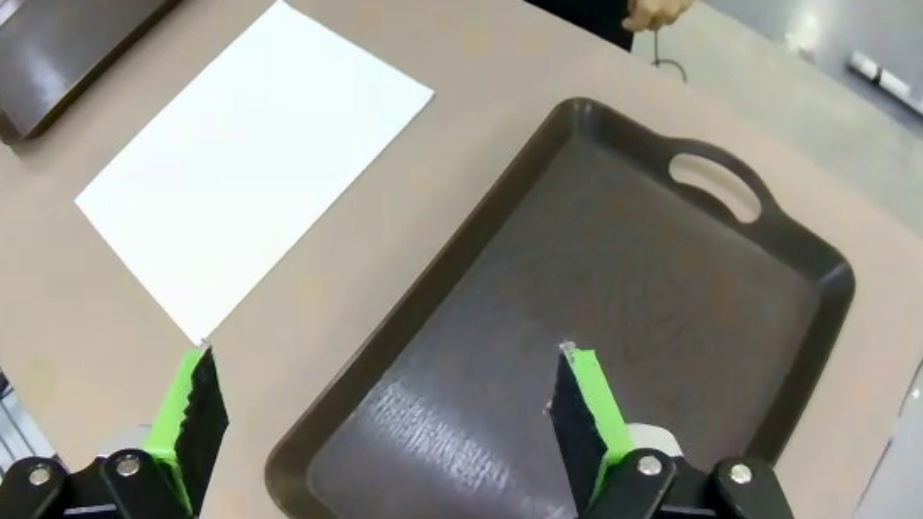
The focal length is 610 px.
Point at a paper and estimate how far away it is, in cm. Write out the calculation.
Location: (237, 166)
Opposite edges: (134, 275), (351, 45)
Span in pixels = sqrt((351 - 134)^2 + (275 - 45)^2) = 316 px
Physical span: about 29.4 cm
Distance from the camera = focal length * physical span / span in pixels = 610 * 29.4 / 316 = 56.8 cm
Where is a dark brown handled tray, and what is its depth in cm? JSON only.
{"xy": [710, 313], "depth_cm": 40.1}
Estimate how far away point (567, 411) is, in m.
0.123
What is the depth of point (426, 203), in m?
0.487
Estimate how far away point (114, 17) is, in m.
0.660
